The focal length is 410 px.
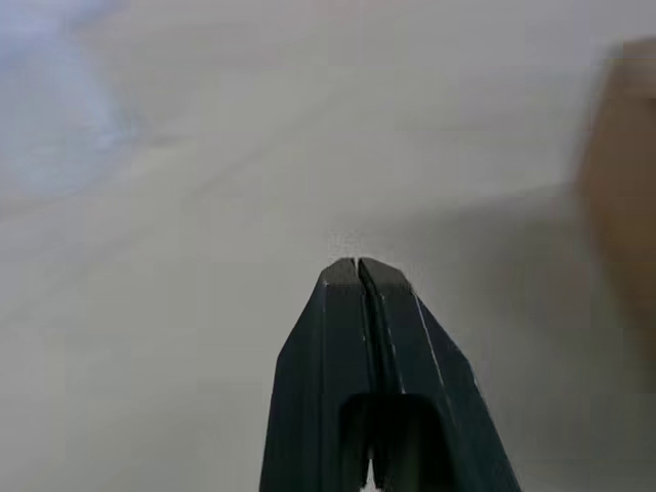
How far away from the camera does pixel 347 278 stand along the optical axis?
77 millimetres

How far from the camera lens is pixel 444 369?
61 mm

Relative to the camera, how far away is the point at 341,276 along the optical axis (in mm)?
78

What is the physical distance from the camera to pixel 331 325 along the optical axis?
65 millimetres

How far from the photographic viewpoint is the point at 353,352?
62 mm

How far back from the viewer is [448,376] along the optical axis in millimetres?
60

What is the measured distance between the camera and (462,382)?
0.198 feet

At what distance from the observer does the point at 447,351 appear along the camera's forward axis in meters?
0.064

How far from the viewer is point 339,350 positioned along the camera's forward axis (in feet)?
0.203
